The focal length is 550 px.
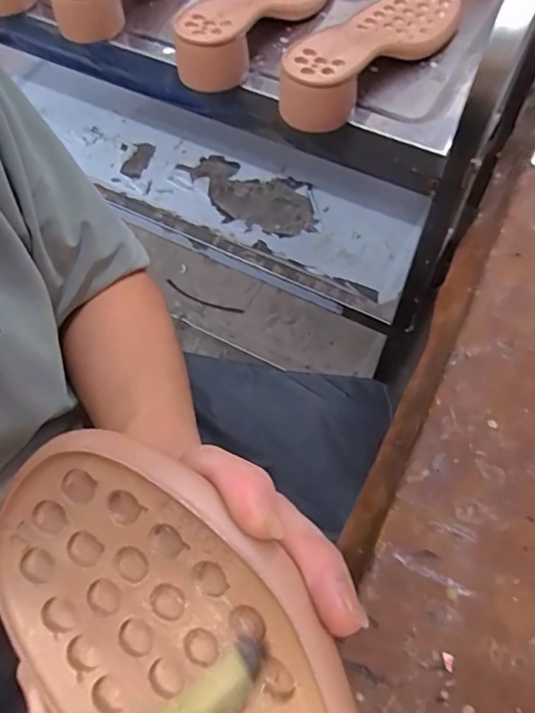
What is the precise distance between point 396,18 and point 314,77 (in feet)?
0.580

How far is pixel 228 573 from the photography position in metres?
0.166

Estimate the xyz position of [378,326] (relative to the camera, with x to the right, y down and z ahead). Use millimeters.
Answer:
(146, -39, 731)

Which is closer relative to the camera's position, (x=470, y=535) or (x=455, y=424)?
(x=470, y=535)

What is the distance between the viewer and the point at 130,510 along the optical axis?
0.591ft

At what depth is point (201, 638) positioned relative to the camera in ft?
0.572

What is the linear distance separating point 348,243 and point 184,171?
0.289 metres

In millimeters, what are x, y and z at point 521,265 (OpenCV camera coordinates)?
(212, -76, 467)

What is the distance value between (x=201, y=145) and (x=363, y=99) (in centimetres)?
43.7

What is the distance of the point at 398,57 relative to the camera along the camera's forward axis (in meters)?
0.521

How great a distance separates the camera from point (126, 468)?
172mm

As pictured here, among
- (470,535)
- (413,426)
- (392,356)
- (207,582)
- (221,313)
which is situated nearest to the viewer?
(207,582)

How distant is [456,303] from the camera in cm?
52.9

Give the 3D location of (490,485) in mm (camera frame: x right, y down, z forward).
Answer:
(152, 88, 382)

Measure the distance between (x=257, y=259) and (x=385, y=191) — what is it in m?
0.215

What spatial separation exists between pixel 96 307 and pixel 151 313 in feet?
0.128

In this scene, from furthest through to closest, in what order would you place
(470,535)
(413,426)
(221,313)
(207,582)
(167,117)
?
(221,313) → (167,117) → (413,426) → (470,535) → (207,582)

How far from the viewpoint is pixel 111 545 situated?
178mm

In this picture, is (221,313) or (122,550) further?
(221,313)

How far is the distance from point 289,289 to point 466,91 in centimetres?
34.1

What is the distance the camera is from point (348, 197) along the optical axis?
0.835 metres

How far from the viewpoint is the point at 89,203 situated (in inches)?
13.45
